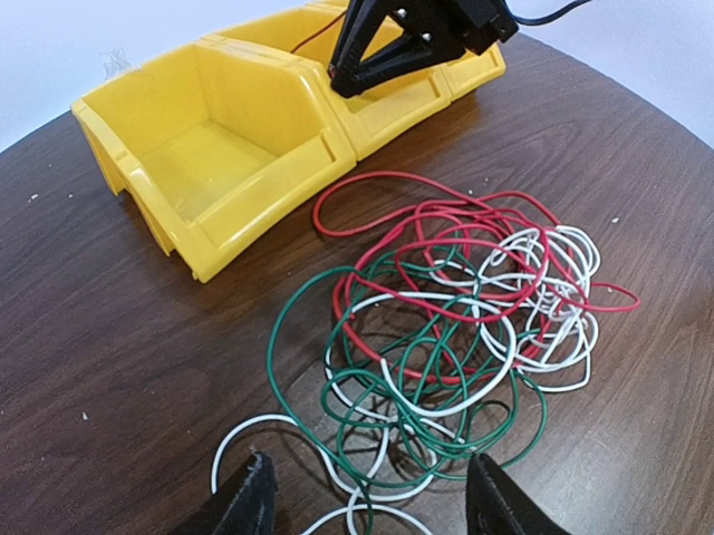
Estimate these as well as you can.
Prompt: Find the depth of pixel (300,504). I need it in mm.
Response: 139 mm

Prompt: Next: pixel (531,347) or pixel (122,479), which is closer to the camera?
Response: pixel (122,479)

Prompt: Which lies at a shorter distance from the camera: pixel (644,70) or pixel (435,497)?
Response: pixel (435,497)

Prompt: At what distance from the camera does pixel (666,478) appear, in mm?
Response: 139 mm

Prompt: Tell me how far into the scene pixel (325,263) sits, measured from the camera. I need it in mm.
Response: 213 mm

